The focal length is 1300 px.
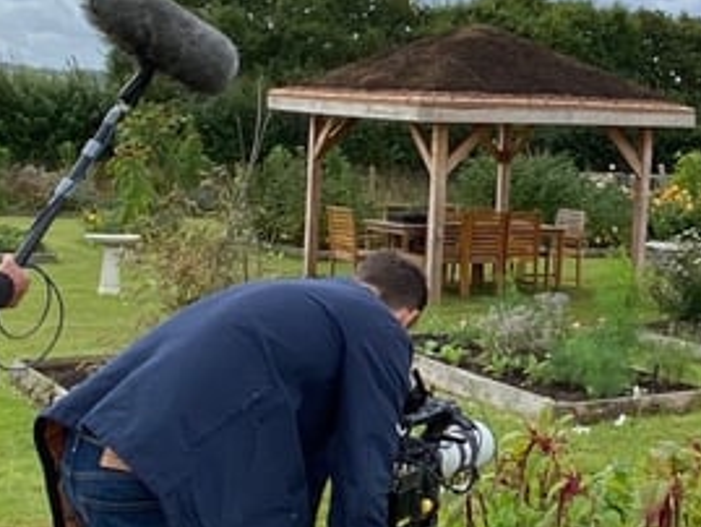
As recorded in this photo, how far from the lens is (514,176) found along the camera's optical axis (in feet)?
59.3

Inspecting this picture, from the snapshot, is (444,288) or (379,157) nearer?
(444,288)

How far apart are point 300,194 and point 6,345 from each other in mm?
8657

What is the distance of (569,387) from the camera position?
850cm

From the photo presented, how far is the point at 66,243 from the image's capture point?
18563 millimetres

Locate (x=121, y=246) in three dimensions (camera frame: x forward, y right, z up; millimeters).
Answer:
(13802, -2320, 157)

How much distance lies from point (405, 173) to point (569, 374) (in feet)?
59.1

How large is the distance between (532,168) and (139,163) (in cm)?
537

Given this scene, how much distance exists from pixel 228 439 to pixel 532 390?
6.30m

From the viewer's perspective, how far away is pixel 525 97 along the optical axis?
13.1m

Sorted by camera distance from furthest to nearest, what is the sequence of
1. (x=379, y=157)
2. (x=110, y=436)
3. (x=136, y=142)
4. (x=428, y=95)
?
(x=379, y=157) → (x=136, y=142) → (x=428, y=95) → (x=110, y=436)

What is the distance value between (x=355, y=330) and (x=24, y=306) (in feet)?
34.1

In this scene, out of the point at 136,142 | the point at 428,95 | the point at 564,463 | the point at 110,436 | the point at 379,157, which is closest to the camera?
the point at 110,436

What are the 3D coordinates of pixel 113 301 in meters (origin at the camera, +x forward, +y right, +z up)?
(12.90, -2.25, -0.38)

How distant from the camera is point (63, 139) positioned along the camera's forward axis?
1028 inches

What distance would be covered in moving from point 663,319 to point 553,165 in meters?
6.96

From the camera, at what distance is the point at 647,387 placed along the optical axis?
28.3 ft

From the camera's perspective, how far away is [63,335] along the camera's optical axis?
36.0 ft

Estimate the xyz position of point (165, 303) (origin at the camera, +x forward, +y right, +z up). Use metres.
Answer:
(9.53, -1.30, -0.30)

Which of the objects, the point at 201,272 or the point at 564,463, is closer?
the point at 564,463

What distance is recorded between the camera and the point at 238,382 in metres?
2.36

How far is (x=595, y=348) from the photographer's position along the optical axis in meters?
8.37

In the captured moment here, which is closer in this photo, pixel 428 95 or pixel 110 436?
pixel 110 436
